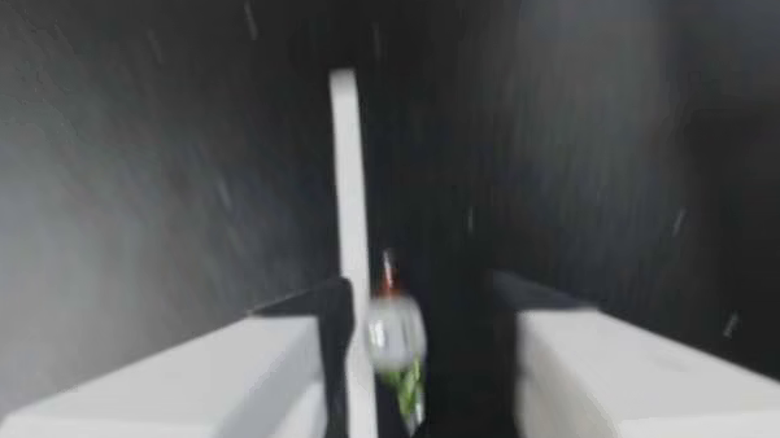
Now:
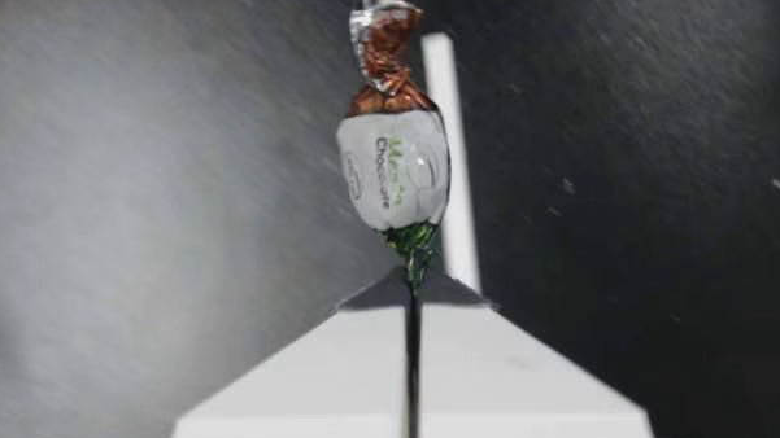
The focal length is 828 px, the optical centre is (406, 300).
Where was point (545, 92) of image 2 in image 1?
[445, 143]
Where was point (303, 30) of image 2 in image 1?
[207, 77]
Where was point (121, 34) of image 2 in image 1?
[20, 73]
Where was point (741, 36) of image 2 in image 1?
[631, 101]
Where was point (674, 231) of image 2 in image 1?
[571, 278]
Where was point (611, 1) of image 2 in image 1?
[508, 65]
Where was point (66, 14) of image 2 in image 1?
out of view
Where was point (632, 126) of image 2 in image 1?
[529, 177]
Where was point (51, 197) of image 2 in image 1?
out of view
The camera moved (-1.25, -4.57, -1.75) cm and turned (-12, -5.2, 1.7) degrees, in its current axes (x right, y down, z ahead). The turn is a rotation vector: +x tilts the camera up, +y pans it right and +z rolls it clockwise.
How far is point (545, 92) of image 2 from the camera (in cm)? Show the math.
Match in image 1: (445, 143)
Lens distortion: small
Without the rotation = (445, 143) rotated by (12, 5.2, -1.7) degrees = (518, -52)
Disparity in y = -52 - 92 = -144 px
Pixels from centre = -52 - 300 = -352 px
Depth = (focal length * move down - pixels from centre * move ahead) / disparity = (828 * (-4.57) - (-352) * (-1.75)) / (-144) = (-3783.96 - 616) / (-144) = -4399.96 / (-144) = 30.6 cm
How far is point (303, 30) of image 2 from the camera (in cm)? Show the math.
Match in image 1: (207, 77)
Lens distortion: small
Without the rotation = (207, 77) rotated by (12, 5.2, -1.7) degrees = (263, -111)
Disparity in y = -111 - 30 = -141 px
Pixels from centre = -111 - 300 = -411 px
Depth = (focal length * move down - pixels from centre * move ahead) / disparity = (828 * (-4.57) - (-411) * (-1.75)) / (-141) = (-3783.96 - 719.25) / (-141) = -4503.21 / (-141) = 31.9 cm
